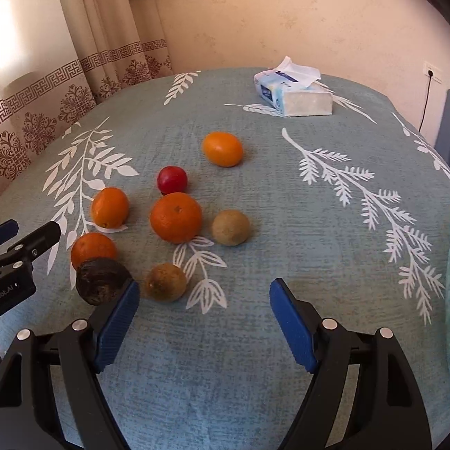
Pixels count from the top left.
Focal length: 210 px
- Does moving the small red tomato at (171, 178) rightward, as the camera sees it, eat into the gap between it and the dark brown fruit at (100, 277)?
- no
- Applying a synthetic depth-of-field filter focused right near the lens, which would lose less detail, the small red tomato at (171, 178) or the dark brown fruit at (100, 277)?
- the dark brown fruit
- Suppose something hits the dark brown fruit at (100, 277) on the side opposite the small red tomato at (171, 178). Does the dark brown fruit at (100, 277) move right or left in the image?
- right
- A rangefinder aimed at the brownish round fruit at (165, 281) accidentally measured the small red tomato at (171, 178) instead. Is the resulting reading for the brownish round fruit at (165, 281) too low or too high?
- too high
